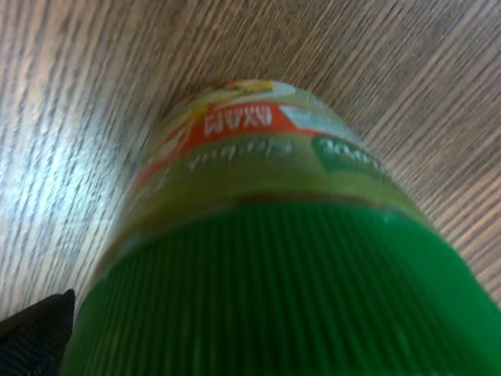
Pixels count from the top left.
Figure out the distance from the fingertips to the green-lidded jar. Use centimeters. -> ~5.4 cm
